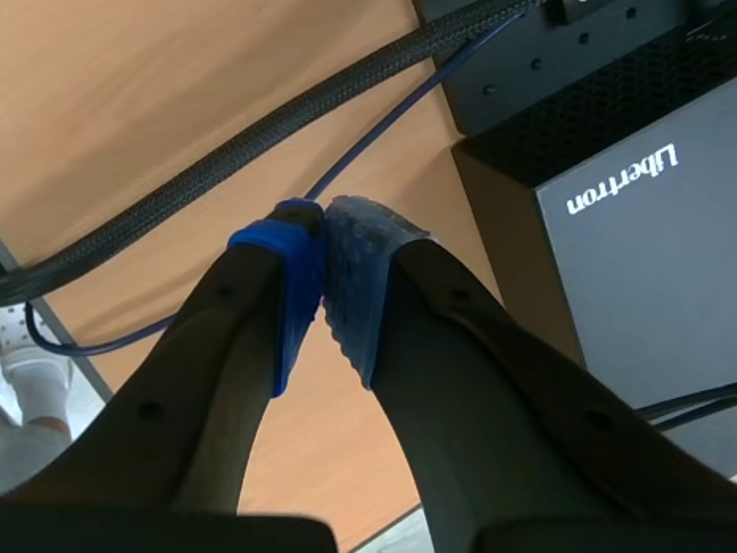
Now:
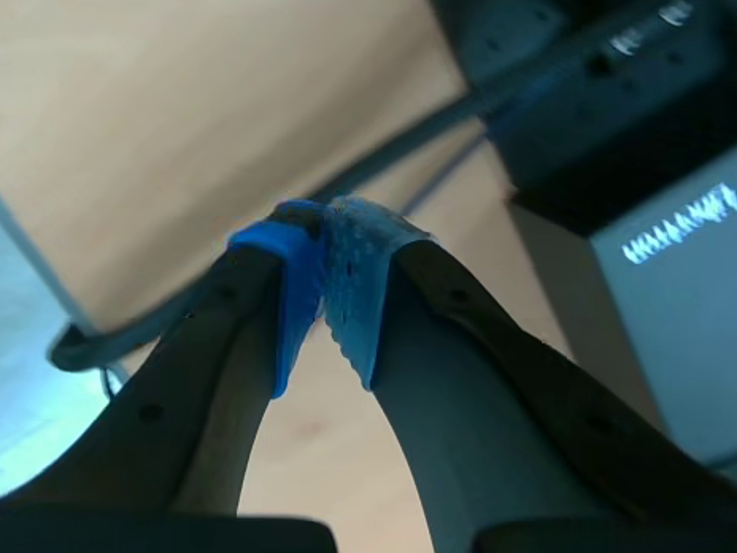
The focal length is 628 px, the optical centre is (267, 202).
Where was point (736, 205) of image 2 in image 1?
[673, 161]
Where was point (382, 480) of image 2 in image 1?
[312, 426]
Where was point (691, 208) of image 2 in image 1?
[637, 165]
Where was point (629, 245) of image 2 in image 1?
[574, 199]
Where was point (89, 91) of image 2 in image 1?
[14, 1]
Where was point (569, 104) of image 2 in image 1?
[523, 51]
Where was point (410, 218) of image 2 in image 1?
[355, 161]
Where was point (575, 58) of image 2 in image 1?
[535, 0]
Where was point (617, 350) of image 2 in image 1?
[551, 302]
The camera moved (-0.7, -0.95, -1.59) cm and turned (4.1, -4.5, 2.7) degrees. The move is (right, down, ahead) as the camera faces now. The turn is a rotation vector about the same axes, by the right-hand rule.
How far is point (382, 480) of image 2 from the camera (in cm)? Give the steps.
Same point in image 1: (312, 426)
Lens distortion: small
With the camera's turn undone = (312, 426) rotated by (-4.1, 4.5, -2.7) degrees = (376, 477)
Disparity in x = 376 - 382 = -6 px, too small to triangulate
Depth by eye ≈ 38.5 cm
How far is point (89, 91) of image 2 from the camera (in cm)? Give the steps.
Same point in image 1: (14, 1)
Lens distortion: small
With the camera's turn undone = (14, 1) rotated by (-4.1, 4.5, -2.7) degrees = (66, 65)
Disparity in y = 65 - 91 = -26 px
Pixels from centre = 65 - 202 = -137 px
Depth = (focal length * move down - pixels from centre * move ahead) / disparity = (628 * (-0.95) - (-137) * (-1.59)) / (-26) = (-596.6 - 217.83) / (-26) = -814.43 / (-26) = 31.3 cm
